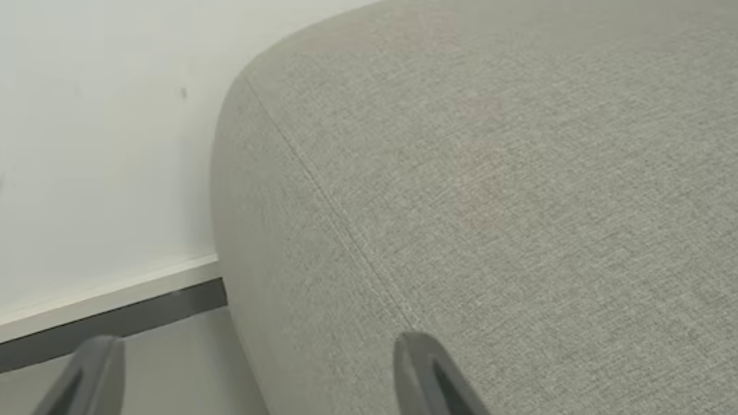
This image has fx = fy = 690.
i need the depth for the point at (595,95)
I need it in inches.
About 13.8 inches from the camera.
Quick one: depth of the point at (355,218)? I need it in inches.
The camera is 13.4 inches from the point at (355,218).
Estimate the camera's range to the point at (662,189). I need it in inches.
Around 11.4 inches.
Depth estimate for the point at (293,17), please. I need it in inches.
Roughly 25.3 inches from the viewpoint.
Who is nearer to the camera, the point at (543,32) or the point at (454,174)?
The point at (454,174).
Along the viewing direction, how far away is the point at (679,199)? I need it in inches.
Maybe 11.2 inches.
Give the 3D distance separating the point at (355,218) and the point at (595,95). I need it in inches.
Estimated: 4.9 inches.
